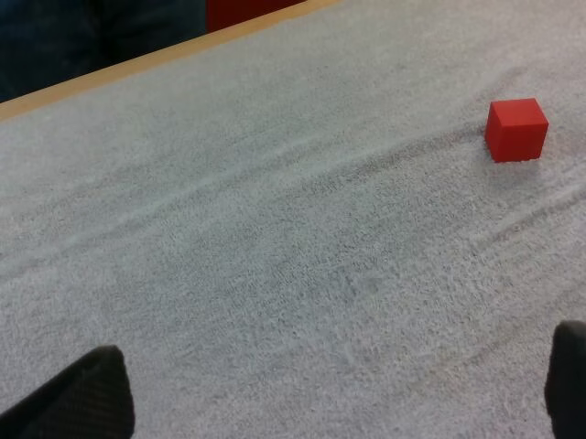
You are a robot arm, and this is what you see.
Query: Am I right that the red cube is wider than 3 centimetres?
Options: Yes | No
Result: Yes
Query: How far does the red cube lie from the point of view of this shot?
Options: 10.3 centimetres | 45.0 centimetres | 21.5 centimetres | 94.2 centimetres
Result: 45.0 centimetres
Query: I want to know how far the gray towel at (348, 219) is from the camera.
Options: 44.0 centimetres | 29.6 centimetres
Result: 44.0 centimetres
